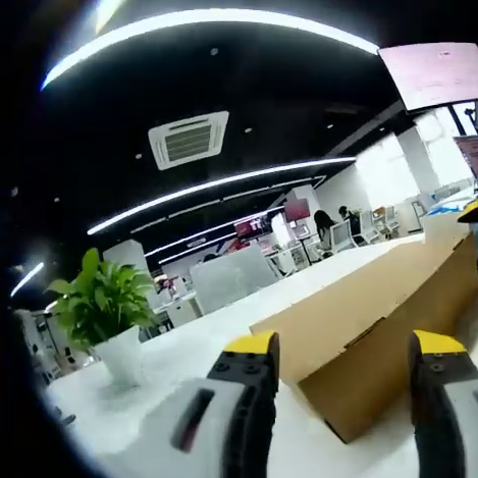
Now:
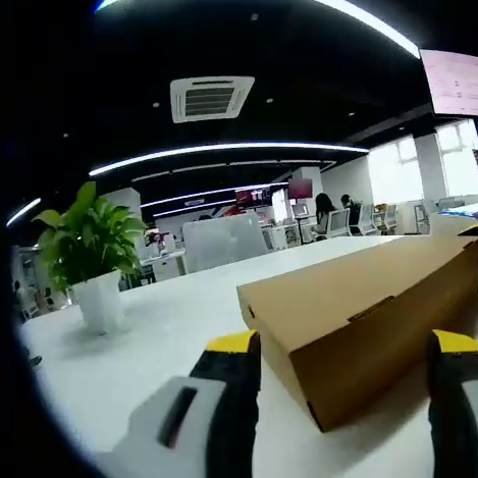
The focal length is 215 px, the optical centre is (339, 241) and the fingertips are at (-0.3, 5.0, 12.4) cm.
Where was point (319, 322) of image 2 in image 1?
[327, 346]
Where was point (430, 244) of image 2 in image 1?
[425, 247]
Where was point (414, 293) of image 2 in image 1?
[409, 305]
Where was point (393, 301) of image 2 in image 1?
[386, 321]
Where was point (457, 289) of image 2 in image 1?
[457, 287]
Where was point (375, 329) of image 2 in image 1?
[376, 346]
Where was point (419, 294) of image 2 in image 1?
[416, 304]
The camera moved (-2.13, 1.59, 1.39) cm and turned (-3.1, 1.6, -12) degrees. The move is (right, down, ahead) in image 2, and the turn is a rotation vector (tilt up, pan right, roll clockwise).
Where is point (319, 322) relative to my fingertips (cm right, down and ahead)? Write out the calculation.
Match in image 1: (327, 346)
Lens distortion: too large to triangulate
Depth: about 12.4 cm
Right of the camera: about -1.2 cm
Down from the camera: about 4.9 cm
From the fingertips = (right, down, depth) - fingertips = (-1.2, 4.9, 12.4) - (-0.3, 5.0, 12.4) = (-0.9, -0.1, 0.0) cm
If I closed now, would that point be between the fingertips? yes
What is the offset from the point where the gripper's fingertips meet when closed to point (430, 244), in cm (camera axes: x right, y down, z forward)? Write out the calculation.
Match in image 1: (425, 247)
Lens distortion: too large to triangulate
Depth: about 27.4 cm
Right of the camera: about 12.4 cm
Down from the camera: about 0.4 cm
From the fingertips = (right, down, depth) - fingertips = (12.4, 0.4, 27.4) - (-0.3, 5.0, 12.4) = (12.7, -4.6, 15.0) cm
If I closed now, would that point be between the fingertips? no
